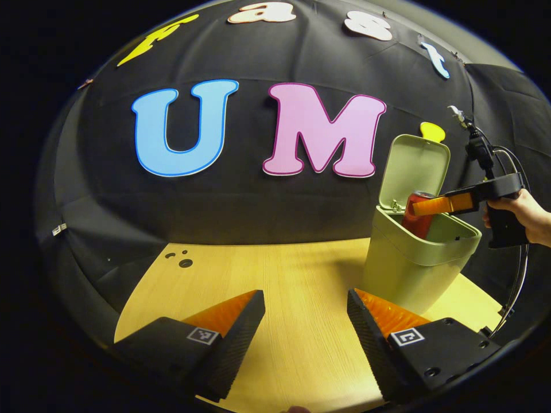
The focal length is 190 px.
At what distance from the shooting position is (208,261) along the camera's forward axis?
0.584 meters

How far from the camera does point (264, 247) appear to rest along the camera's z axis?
26.32 inches

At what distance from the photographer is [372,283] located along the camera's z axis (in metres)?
0.363

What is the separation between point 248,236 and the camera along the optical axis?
0.626 m

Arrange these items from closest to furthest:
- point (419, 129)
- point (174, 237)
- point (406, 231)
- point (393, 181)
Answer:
point (406, 231) < point (393, 181) < point (419, 129) < point (174, 237)

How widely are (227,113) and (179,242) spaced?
1.783 feet

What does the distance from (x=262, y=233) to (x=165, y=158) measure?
0.417 metres

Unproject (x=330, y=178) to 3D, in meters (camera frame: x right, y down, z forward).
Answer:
(0.162, -0.096, 0.528)

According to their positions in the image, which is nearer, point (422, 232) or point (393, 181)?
point (422, 232)

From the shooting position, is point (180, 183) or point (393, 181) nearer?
point (393, 181)

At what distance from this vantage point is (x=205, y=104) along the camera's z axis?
1.273 feet

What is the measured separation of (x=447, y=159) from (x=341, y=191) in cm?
34.7

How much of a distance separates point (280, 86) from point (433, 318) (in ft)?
2.671

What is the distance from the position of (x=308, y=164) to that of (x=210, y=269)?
476 millimetres

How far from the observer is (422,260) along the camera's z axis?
208 millimetres

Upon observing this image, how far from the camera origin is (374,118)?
1.436 feet

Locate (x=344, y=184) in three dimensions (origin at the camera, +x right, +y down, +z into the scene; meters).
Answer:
(0.213, -0.080, 0.539)

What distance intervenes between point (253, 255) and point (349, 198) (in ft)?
1.303

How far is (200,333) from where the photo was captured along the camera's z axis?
0.066m

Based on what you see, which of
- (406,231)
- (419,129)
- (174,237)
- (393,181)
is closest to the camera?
(406,231)

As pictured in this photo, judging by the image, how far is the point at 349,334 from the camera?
293mm

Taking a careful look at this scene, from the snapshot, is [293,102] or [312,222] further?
[312,222]

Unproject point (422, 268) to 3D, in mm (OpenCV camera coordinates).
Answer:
(235, 117, 212)
